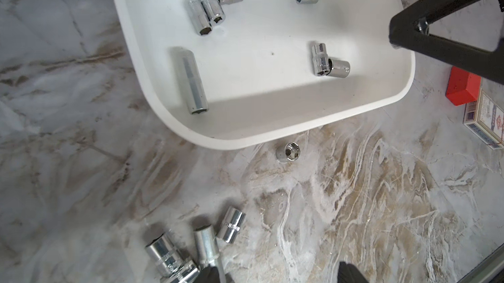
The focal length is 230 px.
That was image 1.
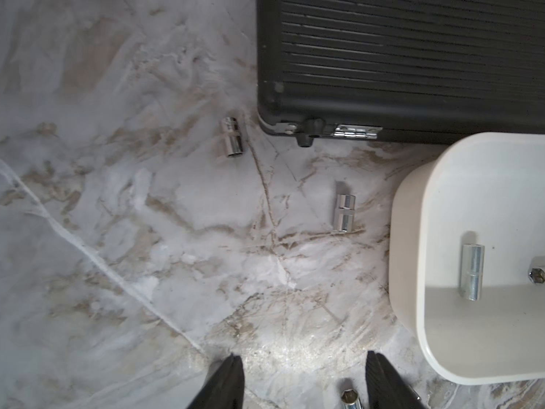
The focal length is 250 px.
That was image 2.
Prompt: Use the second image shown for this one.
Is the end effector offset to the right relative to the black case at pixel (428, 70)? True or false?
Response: False

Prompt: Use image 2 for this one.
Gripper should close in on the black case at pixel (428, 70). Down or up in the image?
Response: Up

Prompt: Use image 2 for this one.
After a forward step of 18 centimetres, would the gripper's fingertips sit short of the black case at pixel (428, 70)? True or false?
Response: False

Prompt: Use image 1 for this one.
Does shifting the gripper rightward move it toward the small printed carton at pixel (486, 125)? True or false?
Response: True

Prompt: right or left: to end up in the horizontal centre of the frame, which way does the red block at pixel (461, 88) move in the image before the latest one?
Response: Left

